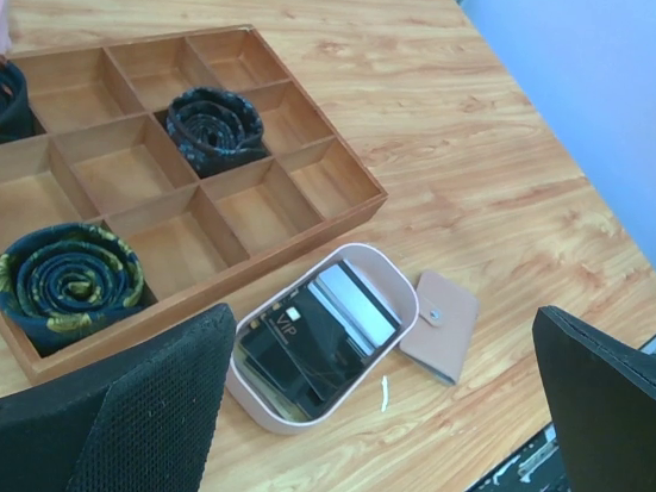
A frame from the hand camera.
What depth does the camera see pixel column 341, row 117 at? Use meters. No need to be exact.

approx. 0.65 meters

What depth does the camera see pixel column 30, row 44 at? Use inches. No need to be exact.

approx. 21 inches

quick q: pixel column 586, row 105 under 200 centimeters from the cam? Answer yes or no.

yes

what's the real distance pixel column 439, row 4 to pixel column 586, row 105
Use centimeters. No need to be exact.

approx. 32 centimeters

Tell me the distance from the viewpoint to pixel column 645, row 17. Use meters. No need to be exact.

approx. 0.73 meters

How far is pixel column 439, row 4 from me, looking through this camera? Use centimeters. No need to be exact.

approx. 91 centimeters

